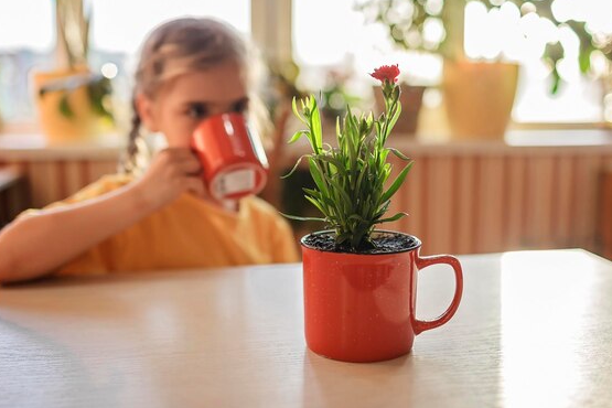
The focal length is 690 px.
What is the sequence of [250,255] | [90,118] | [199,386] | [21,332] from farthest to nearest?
[90,118], [250,255], [21,332], [199,386]

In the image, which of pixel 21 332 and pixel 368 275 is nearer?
pixel 368 275

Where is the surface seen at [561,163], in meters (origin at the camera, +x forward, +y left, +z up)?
(2.05, -0.76, 0.12)

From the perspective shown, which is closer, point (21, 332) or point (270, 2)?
point (21, 332)

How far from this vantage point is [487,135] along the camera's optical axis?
2.02 meters

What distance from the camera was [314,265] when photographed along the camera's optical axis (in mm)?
589

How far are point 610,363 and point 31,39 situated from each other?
1934 mm

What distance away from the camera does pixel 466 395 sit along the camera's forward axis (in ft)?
1.72

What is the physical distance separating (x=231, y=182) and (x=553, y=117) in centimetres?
176

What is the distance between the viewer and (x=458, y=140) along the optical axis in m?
2.00

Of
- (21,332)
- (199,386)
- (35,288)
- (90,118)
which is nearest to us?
(199,386)

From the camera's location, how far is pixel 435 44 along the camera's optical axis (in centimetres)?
201

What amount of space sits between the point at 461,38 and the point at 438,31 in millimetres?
191

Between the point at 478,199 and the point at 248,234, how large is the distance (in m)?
1.01

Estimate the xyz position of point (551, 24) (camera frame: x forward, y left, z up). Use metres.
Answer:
(1.82, -0.65, 0.47)

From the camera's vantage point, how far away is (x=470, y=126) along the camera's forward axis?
2013mm

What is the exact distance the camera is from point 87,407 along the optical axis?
50 centimetres

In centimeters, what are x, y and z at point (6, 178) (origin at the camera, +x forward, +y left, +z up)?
(166, 72, 6)

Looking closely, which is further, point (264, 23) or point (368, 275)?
point (264, 23)

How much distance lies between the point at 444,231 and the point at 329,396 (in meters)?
1.56

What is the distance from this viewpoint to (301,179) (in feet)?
6.04

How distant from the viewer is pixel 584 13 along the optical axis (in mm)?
2289

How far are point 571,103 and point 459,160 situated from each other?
68cm
